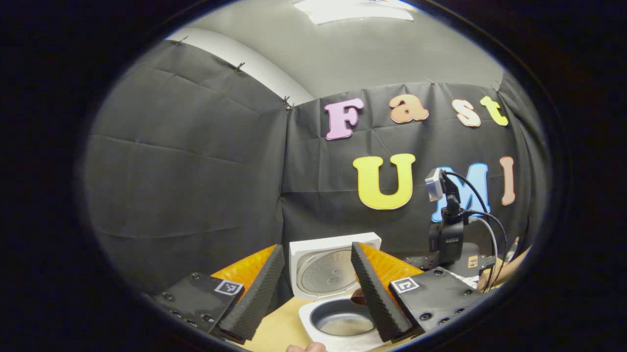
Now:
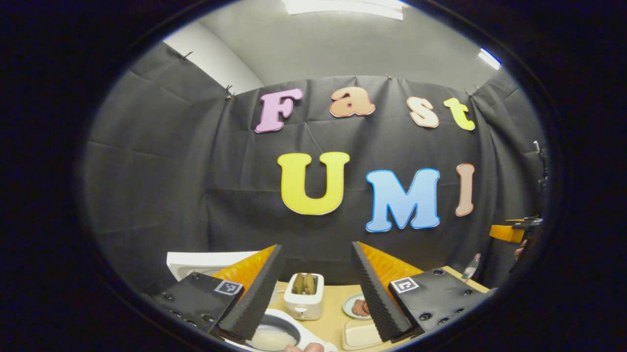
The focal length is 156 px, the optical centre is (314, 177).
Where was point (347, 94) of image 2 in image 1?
[402, 101]
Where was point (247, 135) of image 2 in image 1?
[318, 142]
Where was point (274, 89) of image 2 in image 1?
[335, 99]
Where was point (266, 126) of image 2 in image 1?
[336, 133]
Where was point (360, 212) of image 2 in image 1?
[426, 205]
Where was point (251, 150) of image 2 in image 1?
[324, 155]
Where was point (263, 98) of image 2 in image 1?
[327, 107]
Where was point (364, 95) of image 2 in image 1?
[417, 101]
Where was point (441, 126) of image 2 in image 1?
[482, 124]
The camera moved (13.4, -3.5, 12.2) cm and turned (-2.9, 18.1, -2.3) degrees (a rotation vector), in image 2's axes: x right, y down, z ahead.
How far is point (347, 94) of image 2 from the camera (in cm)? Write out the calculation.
Same point in image 1: (402, 101)
Lens distortion: too large to triangulate
Depth ~ 78.8 cm
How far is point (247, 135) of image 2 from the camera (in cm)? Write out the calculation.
Same point in image 1: (318, 142)
Lens distortion: too large to triangulate
Depth ~ 87.0 cm
